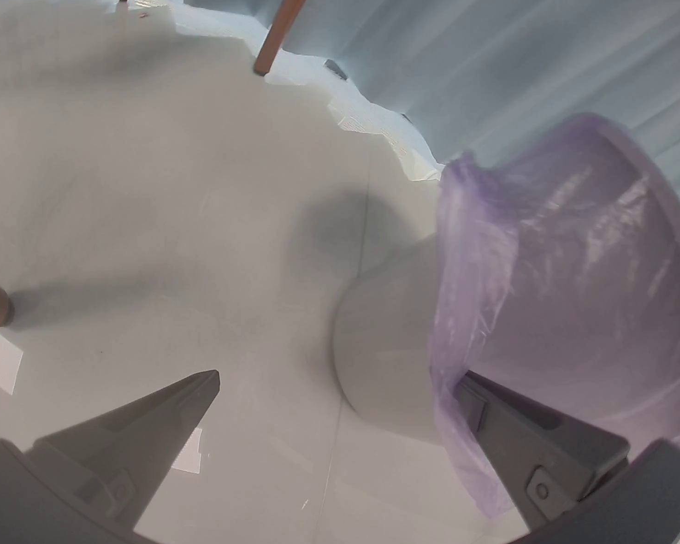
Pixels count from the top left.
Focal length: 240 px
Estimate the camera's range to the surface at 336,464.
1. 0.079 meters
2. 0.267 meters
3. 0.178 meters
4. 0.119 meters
3. 0.178 meters

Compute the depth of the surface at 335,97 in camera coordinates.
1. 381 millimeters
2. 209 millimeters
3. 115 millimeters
1. 381 millimeters

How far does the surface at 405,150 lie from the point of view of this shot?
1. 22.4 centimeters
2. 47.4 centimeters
2. 47.4 centimeters

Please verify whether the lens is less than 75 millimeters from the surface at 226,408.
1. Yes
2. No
2. No

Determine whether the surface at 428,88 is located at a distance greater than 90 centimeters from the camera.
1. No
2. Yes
1. No

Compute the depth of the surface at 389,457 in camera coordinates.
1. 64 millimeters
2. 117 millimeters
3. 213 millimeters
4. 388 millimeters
3. 213 millimeters

